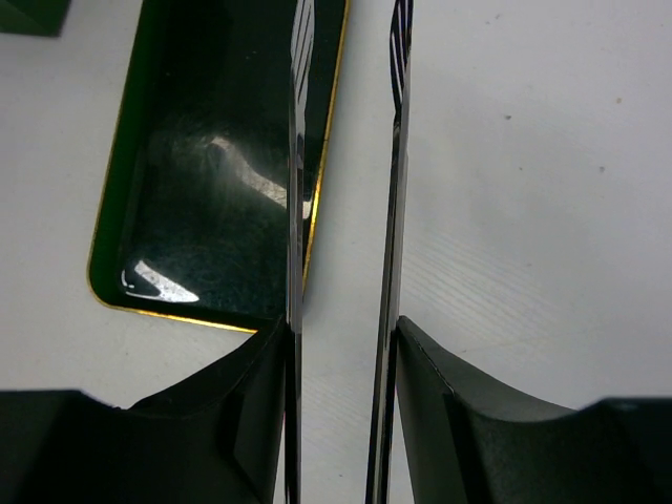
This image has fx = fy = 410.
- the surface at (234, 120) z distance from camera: 34.2 cm
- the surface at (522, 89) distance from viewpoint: 30.7 cm
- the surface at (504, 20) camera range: 31.6 cm
